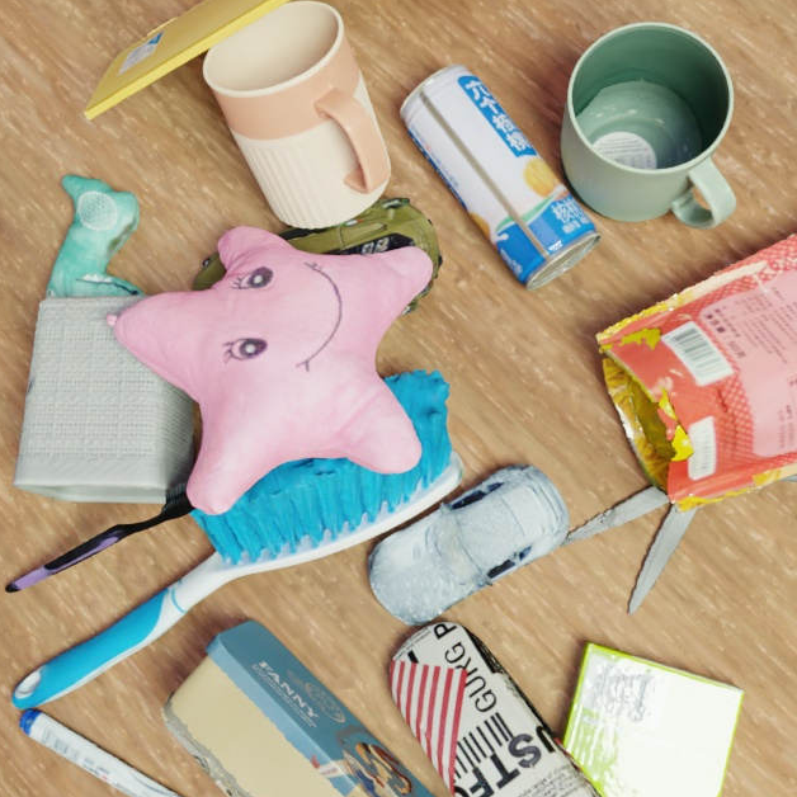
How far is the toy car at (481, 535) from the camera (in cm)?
66.7
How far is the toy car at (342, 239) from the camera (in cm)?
71.0
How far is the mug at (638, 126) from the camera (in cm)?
64.7
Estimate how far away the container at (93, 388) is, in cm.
69.7
